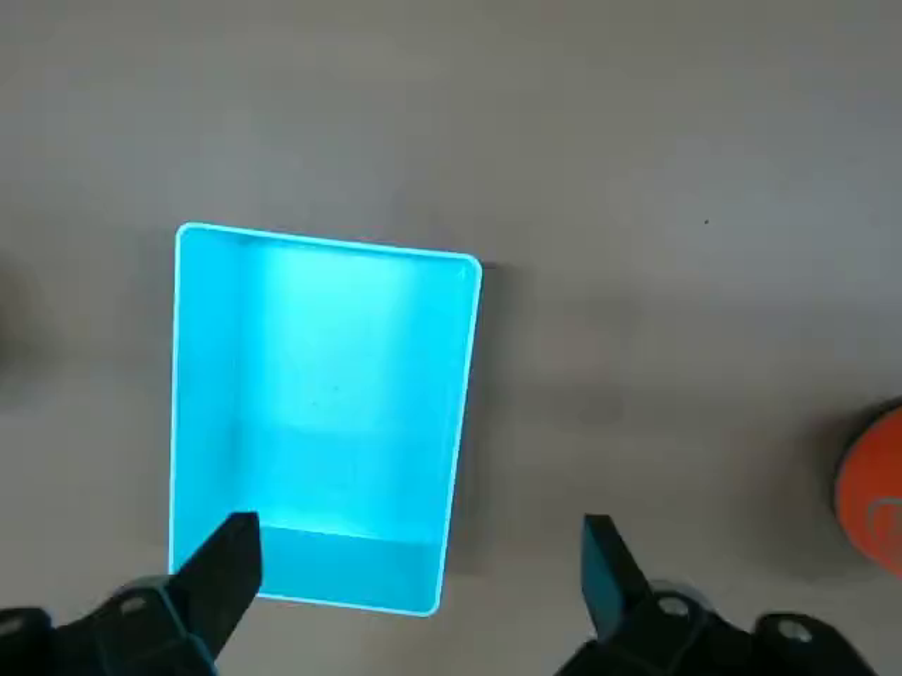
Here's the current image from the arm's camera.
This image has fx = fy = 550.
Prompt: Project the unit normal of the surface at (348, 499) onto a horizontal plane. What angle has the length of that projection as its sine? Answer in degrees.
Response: 0°

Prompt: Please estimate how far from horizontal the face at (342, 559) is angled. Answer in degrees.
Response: 83°

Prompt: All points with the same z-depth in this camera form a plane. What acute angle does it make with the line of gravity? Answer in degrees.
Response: 80°

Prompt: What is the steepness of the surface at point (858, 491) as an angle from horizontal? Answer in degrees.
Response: 86°

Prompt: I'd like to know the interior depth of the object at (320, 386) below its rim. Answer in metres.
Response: 0.10 m

